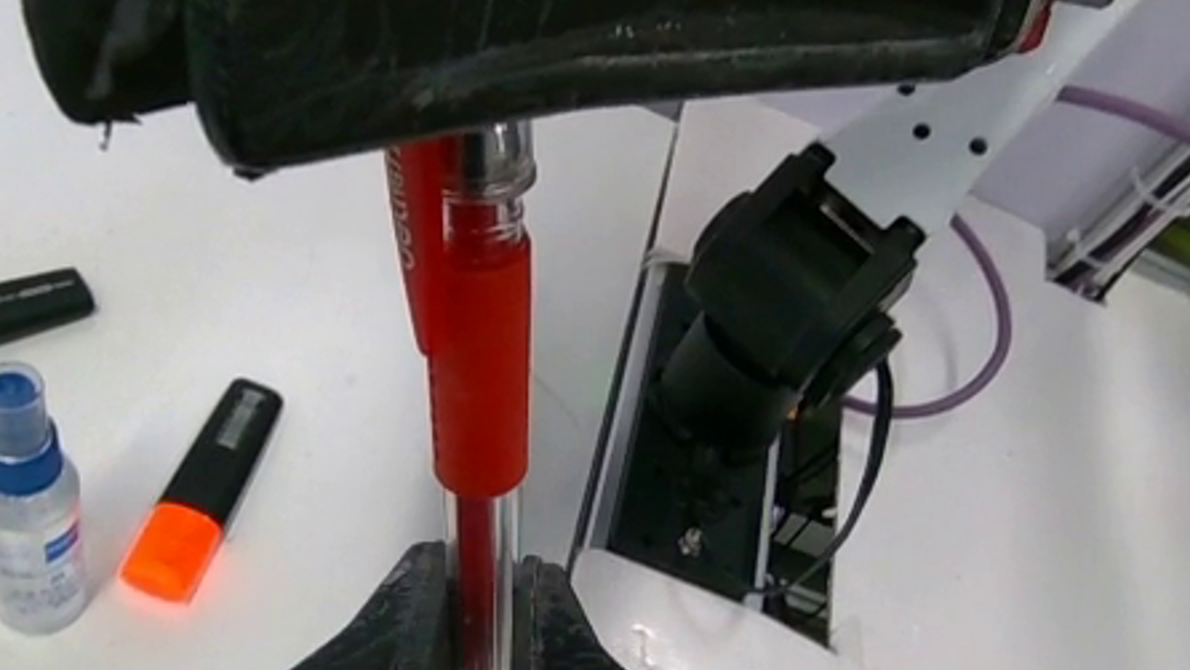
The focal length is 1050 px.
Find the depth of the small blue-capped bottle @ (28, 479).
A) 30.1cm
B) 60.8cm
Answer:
A)
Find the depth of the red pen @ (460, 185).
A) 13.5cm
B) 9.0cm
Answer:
B)
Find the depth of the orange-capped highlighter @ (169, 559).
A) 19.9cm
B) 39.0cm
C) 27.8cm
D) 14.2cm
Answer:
B)
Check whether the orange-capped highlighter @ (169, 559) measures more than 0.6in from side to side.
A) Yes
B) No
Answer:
A)
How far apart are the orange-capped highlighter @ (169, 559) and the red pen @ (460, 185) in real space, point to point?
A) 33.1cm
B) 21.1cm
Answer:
A)
